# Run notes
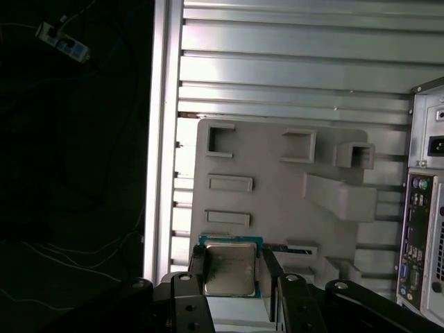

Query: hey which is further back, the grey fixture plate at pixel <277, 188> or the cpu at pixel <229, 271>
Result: The more distant is the grey fixture plate.
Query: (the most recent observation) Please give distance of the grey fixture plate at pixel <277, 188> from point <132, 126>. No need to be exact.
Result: 1.0 m
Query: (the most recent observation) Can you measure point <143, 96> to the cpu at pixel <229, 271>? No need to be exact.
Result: roughly 1.2 m
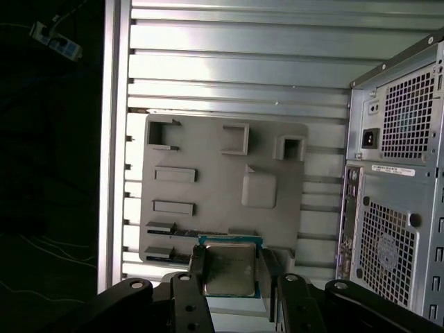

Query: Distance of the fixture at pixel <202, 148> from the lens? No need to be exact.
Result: Around 0.4 m.
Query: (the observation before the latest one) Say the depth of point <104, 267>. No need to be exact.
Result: Depth: 1.2 m.
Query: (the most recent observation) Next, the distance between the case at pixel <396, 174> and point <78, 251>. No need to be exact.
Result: Roughly 1.4 m.
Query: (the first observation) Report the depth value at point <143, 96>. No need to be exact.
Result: About 1.2 m.
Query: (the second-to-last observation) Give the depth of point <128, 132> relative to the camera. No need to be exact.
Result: Approximately 1.2 m.
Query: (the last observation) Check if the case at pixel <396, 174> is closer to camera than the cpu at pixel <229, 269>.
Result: No
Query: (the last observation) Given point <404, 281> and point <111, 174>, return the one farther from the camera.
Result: Point <111, 174> is more distant.
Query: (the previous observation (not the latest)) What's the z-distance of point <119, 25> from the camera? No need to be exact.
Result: Roughly 1.2 m.
